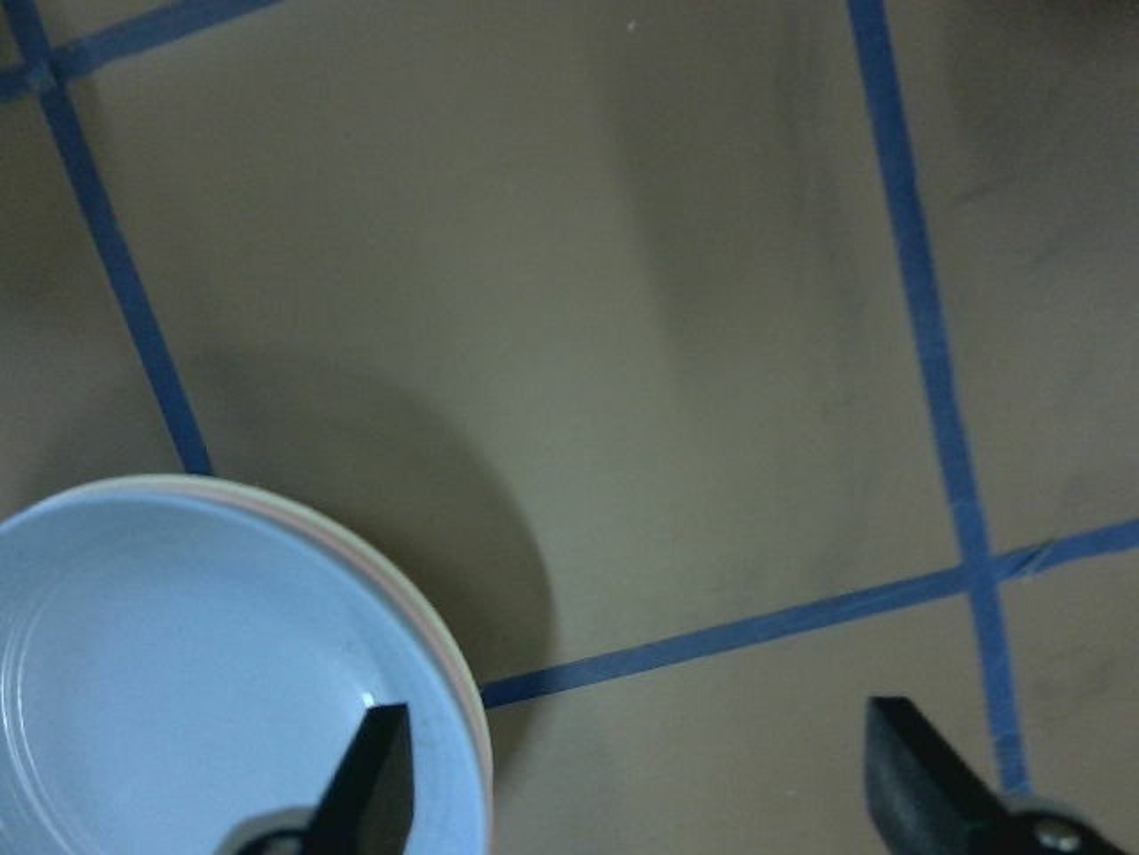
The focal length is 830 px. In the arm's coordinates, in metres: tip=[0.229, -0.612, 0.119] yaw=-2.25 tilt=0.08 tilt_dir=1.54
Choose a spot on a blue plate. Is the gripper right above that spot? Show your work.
Blue plate: at (196, 679)
Where the gripper would land: (631, 542)
Gap right in the image ≈ -0.155 m
Gap up in the image ≈ -0.049 m
Image right, in the arm's axes = (cos(yaw), sin(yaw)) = (cos(-2.25), sin(-2.25)) = (-0.628, -0.778)
Image up, in the arm's axes = (-sin(yaw), cos(yaw)) = (0.778, -0.628)
Move = gap right * image right + gap up * image up = -0.155 * (-0.628, -0.778) + (-0.049) * (0.778, -0.628) = (0.059, 0.151) m
Target = tip + move = (0.229, -0.612) + (0.059, 0.151) = (0.288, -0.461) m
Distance to move = sqrt(0.059^2 + 0.151^2) = 0.162 m
Lined up (within 0.02 m)? 0.162 >= 0.02, so no
